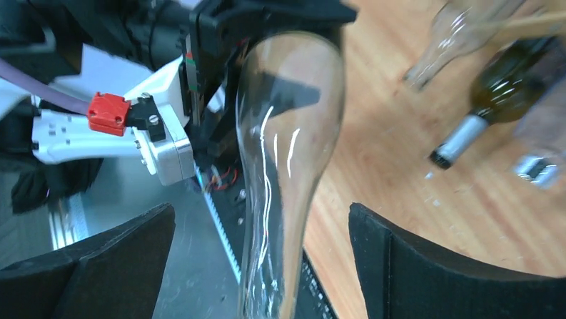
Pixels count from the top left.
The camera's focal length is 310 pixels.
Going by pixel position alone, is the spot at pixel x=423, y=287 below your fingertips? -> Yes.
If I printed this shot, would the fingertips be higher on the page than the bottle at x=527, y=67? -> No.
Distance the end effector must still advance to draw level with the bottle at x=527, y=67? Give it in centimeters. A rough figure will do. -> 22 cm.
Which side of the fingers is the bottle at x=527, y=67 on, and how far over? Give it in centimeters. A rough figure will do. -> 29 cm to the right.
